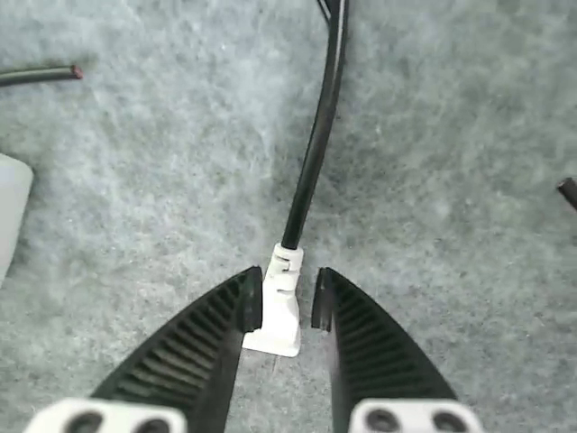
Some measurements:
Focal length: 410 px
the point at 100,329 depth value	152 mm.
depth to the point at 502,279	142 mm.
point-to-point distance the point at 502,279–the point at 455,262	18 mm.
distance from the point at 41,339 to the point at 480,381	169 mm.
